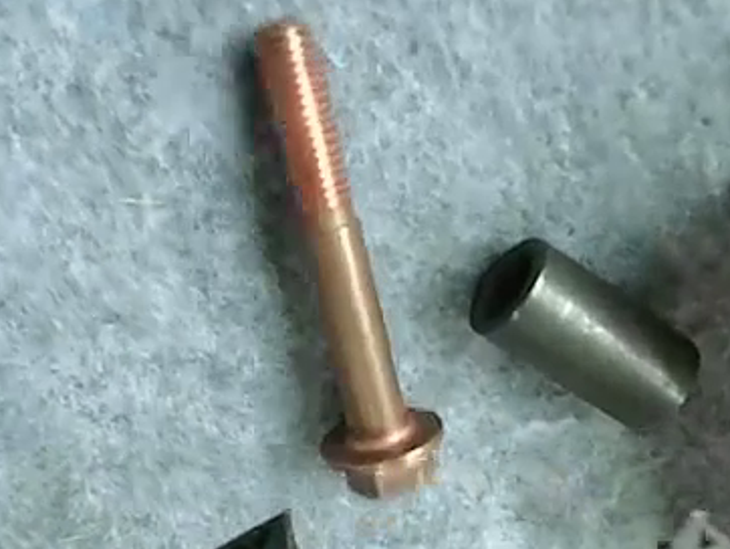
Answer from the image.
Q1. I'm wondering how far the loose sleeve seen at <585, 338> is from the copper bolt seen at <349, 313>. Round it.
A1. 4 cm

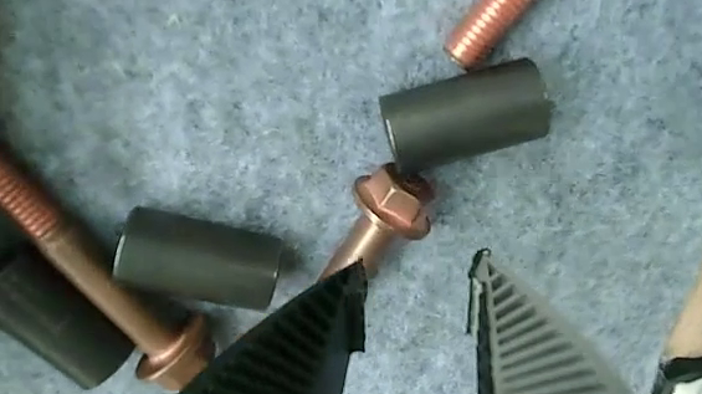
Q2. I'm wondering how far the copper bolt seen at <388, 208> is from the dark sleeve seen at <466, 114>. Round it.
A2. 3 cm

